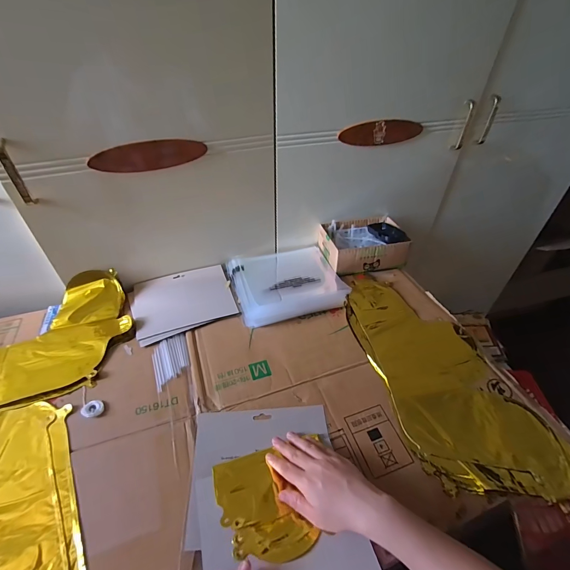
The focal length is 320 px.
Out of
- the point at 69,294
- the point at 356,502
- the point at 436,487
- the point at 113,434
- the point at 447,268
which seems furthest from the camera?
the point at 447,268

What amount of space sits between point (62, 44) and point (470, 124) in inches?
32.70

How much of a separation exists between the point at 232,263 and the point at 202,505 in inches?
18.82

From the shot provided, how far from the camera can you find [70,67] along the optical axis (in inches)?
22.17

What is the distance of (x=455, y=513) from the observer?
1.368ft

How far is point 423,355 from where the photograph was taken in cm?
59.7

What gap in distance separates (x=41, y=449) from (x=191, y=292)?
1.155 ft

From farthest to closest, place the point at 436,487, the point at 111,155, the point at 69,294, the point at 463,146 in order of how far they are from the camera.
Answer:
the point at 463,146 > the point at 69,294 > the point at 111,155 > the point at 436,487

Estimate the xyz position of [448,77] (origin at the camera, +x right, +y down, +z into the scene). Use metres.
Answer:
(0.364, -0.463, 0.717)

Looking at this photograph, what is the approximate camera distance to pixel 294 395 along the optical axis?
530mm

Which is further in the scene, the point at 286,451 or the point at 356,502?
the point at 286,451

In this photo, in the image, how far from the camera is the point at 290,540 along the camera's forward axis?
39.4cm

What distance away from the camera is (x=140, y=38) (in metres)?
0.625

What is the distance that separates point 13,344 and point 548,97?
1.515 meters

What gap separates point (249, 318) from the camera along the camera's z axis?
0.631m

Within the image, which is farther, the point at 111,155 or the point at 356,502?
the point at 111,155

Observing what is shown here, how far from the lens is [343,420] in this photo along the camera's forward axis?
1.643 ft

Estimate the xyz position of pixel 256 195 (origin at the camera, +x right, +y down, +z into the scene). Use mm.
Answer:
(-64, -202, 721)

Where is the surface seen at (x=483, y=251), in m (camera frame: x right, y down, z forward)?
(0.759, -0.126, 1.228)

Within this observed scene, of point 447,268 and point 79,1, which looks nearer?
point 79,1

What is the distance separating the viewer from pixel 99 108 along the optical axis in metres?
0.609

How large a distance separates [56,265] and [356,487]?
65.2 centimetres

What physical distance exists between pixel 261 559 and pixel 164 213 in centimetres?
60.6
